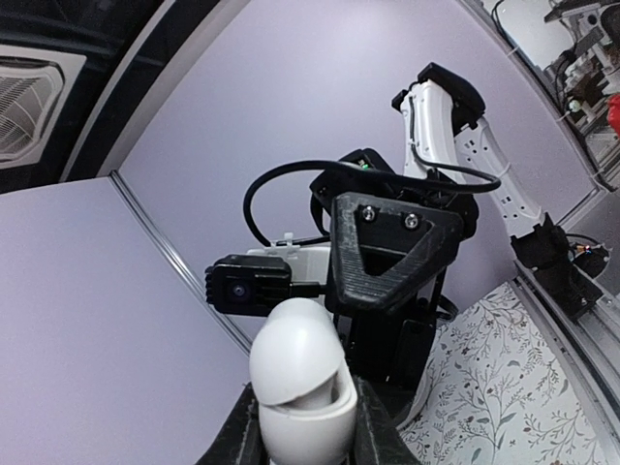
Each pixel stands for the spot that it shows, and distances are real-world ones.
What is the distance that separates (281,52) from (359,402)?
0.796m

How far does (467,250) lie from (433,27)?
0.515 meters

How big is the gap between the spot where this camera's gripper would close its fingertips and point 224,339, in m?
0.894

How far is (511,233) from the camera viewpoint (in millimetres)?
460

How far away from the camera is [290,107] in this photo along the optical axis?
0.747 meters

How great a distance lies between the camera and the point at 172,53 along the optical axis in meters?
2.060

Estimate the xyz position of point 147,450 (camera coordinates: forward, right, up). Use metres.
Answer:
(0.521, -0.329, -0.461)

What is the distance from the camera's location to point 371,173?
24.3 cm

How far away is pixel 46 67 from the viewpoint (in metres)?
1.304

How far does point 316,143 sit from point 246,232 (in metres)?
0.296

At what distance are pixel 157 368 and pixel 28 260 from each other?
402 mm

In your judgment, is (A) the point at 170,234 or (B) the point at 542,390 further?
(A) the point at 170,234

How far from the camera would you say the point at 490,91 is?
1.996 feet

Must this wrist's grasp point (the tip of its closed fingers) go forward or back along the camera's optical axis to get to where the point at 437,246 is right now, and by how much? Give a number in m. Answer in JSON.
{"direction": "forward", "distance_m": 0.062}

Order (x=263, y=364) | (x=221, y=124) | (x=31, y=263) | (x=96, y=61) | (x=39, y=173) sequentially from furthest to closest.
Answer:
(x=39, y=173) > (x=96, y=61) > (x=221, y=124) > (x=31, y=263) > (x=263, y=364)

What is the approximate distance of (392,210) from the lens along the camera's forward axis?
0.171 m

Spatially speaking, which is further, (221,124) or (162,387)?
(221,124)

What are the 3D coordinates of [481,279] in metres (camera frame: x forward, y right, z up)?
(0.706, 0.417, -0.123)

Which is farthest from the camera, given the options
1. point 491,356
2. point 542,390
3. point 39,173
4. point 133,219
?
point 39,173

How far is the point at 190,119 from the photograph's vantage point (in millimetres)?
830

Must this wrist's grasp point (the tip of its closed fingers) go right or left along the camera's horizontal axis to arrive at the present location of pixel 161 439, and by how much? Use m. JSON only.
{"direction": "left", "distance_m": 0.313}

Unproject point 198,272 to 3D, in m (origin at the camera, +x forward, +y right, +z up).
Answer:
(0.944, -0.324, -0.134)

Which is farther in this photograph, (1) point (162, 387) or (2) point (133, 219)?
(2) point (133, 219)

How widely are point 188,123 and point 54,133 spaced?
1.651m

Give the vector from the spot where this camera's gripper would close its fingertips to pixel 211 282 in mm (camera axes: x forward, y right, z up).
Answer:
(107, -60, 17)

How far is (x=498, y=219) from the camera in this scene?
2.181 ft

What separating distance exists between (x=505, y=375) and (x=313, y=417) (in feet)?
1.692
